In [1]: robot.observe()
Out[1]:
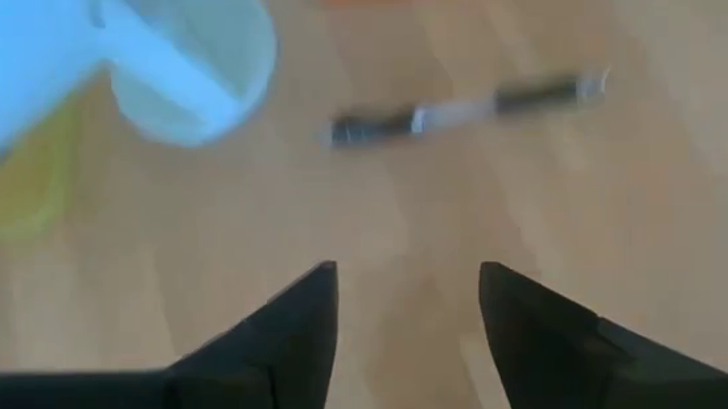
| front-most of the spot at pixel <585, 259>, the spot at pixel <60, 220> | spot at pixel <585, 259> |
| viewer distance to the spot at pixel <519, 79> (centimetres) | 21.8 |
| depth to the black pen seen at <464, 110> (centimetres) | 21.9 |
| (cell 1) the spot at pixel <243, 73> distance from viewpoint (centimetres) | 23.8 |
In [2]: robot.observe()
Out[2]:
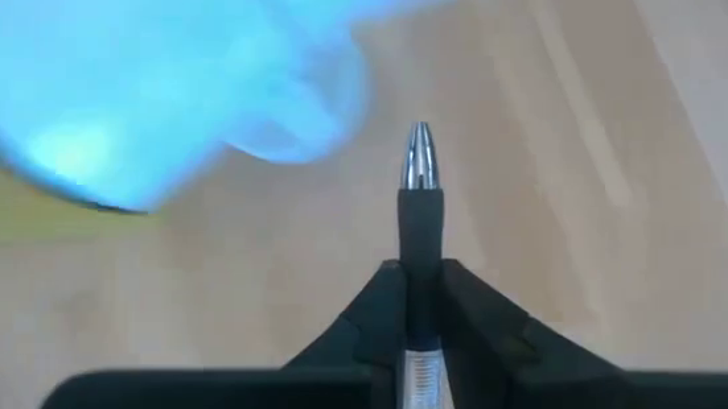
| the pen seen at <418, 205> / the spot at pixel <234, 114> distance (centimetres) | 10.4 |
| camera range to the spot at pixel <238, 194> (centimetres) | 26.6 |
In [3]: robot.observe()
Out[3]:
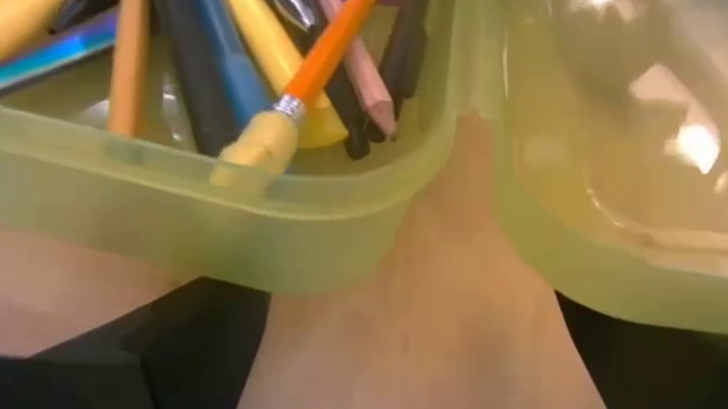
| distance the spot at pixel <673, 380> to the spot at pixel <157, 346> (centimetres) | 8.3 |
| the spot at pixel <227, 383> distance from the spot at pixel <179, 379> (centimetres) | 1.9 |
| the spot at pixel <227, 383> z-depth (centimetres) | 8.6 |
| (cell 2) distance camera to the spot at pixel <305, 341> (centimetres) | 25.4 |
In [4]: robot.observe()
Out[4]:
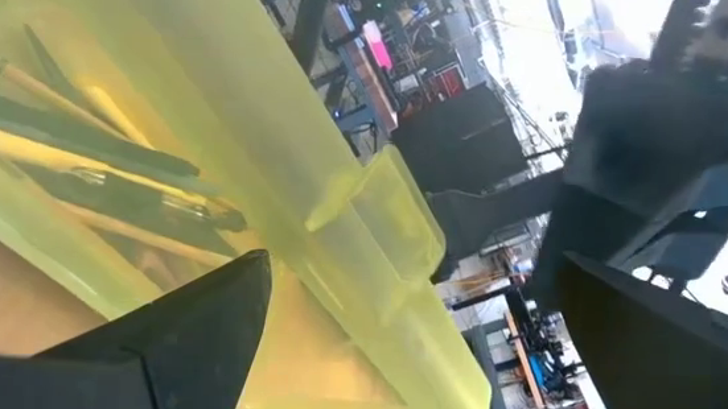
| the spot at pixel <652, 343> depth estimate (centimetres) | 7.4 |
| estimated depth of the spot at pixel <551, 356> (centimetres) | 352.9 |
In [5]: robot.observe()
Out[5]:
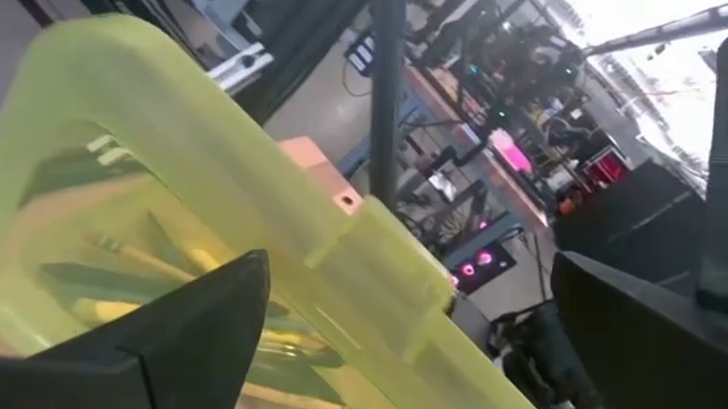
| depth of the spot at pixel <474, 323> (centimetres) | 49.3 |
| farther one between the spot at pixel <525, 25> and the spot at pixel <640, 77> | spot at pixel <640, 77> |
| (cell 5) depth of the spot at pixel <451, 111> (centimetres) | 168.8 |
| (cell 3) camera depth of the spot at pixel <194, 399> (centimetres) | 7.4 |
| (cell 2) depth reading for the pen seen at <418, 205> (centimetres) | 8.9 |
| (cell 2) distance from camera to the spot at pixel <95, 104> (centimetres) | 13.6 |
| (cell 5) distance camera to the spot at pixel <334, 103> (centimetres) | 204.9 |
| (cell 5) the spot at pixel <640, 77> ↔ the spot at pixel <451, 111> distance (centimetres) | 299.9 |
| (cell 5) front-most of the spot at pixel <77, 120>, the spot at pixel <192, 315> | spot at pixel <192, 315> |
